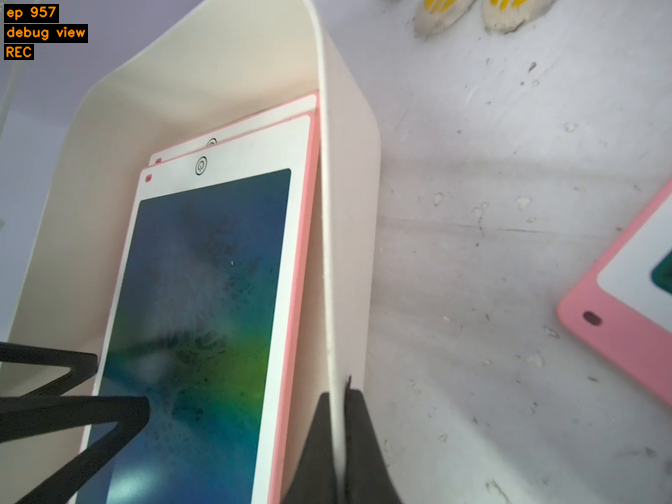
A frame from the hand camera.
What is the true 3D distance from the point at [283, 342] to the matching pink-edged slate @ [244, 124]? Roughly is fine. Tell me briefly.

Approximately 121 millimetres.

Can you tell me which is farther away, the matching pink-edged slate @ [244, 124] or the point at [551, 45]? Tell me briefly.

Probably the matching pink-edged slate @ [244, 124].

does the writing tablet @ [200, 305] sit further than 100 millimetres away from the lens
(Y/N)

Y

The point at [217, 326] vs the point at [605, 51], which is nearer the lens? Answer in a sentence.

The point at [605, 51] is in front.

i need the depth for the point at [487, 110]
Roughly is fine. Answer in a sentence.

The point at [487, 110] sits about 125 millimetres away.

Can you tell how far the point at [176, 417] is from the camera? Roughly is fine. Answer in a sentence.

The depth is 159 millimetres.

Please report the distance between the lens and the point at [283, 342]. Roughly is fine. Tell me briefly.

Depth: 128 millimetres.

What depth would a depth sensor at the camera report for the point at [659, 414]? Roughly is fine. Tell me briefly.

84 millimetres from the camera.

